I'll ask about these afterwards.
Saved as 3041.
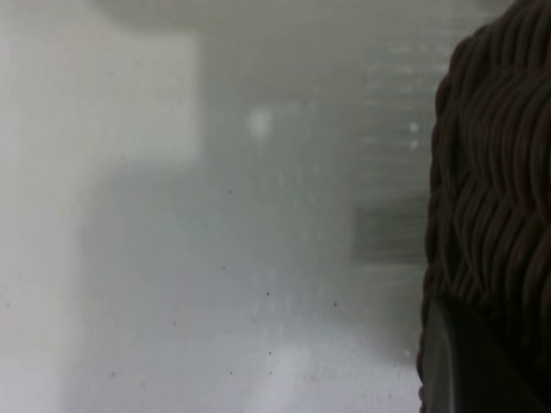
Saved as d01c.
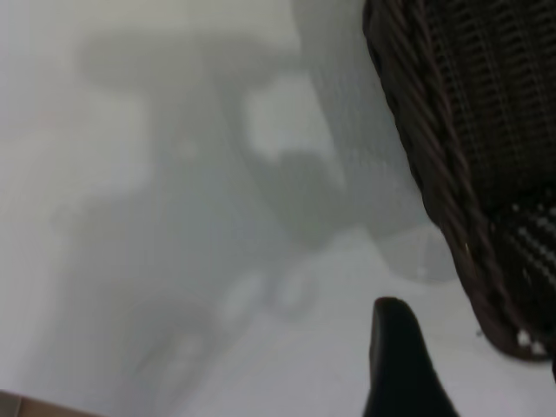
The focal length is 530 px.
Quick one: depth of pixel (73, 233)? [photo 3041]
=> 174 millimetres
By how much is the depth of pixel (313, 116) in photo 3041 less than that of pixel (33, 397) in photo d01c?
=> 115 millimetres
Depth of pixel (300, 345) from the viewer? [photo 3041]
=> 198 millimetres
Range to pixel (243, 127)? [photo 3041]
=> 172 millimetres
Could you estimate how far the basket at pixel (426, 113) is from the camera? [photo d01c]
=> 197 millimetres
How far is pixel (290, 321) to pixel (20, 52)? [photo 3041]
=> 125 millimetres
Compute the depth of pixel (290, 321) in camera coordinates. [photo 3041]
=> 195 millimetres
